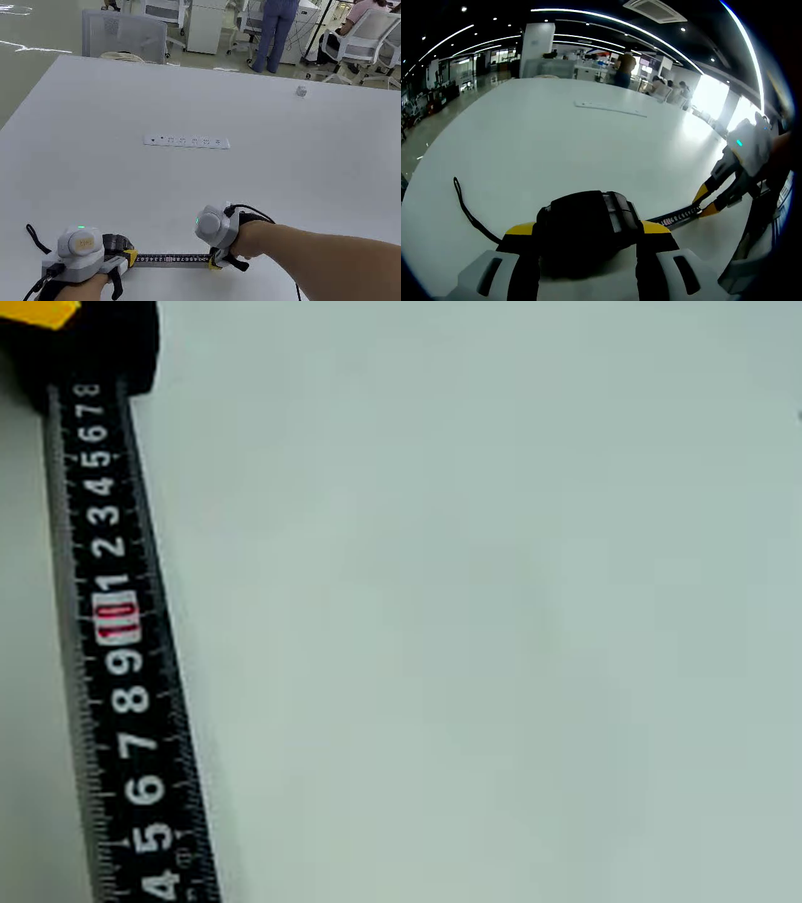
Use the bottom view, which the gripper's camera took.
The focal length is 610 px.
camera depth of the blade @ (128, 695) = 5 in.
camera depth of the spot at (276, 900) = 5 in.
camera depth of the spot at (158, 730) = 5 in.
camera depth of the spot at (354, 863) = 5 in.
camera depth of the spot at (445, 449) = 8 in.
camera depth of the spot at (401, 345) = 8 in.
